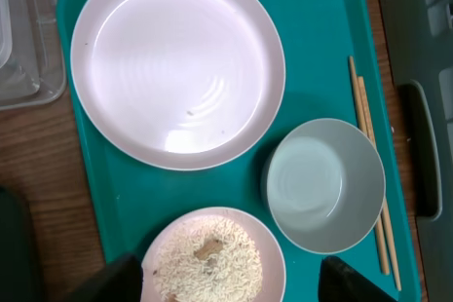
(1) If the teal tray seen at (143, 194) were pushed directly toward the centre of the photo, which way would it move in the image, left or right?
A: left
B: right
Solution: B
(2) For the part of the teal tray seen at (143, 194) to be deleted by the crop, which half of the frame should be trimmed off, right or left?
A: right
B: left
Solution: B
(3) Swinging the camera left or right: which one points it more away from the small white bowl seen at (322, 184)?
A: right
B: left
Solution: B
